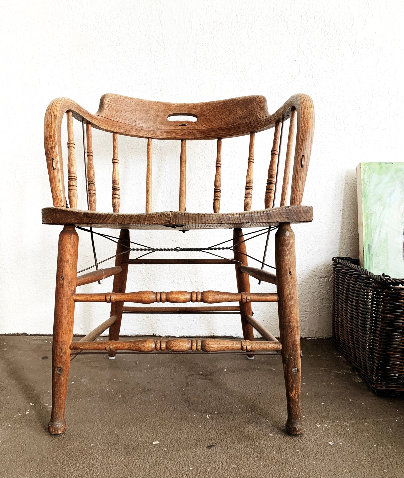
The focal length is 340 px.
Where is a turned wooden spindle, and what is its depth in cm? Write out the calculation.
Position in the image: (176, 345)
Opposite edges: (70, 345), (281, 345)
Apparent span = 281 - 70 = 211 px
Physical span ≈ 40.1 cm
Depth = focal length · physical span / apparent span = 340 · 40.1 / 211 = 64.6 cm
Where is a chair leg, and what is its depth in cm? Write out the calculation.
Position in the image: (289, 323)
Opposite edges: (283, 224), (295, 433)
Apparent span = √((295 - 283)² + (433 - 224)²) = 209 px
Physical span ≈ 40.5 cm
Depth = focal length · physical span / apparent span = 340 · 40.5 / 209 = 65.9 cm
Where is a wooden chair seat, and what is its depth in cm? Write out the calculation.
Position in the image: (177, 219)
Opposite edges: (42, 219), (311, 217)
Apparent span = √((311 - 42)² + (219 - 217)²) = 269 px
Physical span ≈ 49.2 cm
Depth = focal length · physical span / apparent span = 340 · 49.2 / 269 = 62.2 cm
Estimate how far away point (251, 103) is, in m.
0.908
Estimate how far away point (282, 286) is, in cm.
65.6
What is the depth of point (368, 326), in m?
0.833
